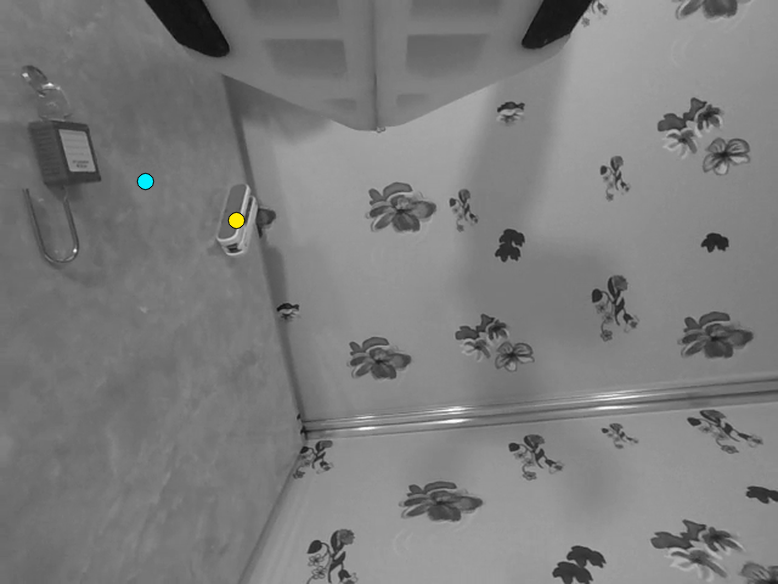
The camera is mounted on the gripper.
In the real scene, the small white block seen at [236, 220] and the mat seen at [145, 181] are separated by 152 millimeters, point to point.
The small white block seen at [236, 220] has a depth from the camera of 614 millimeters.
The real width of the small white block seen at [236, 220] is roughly 45 millimeters.
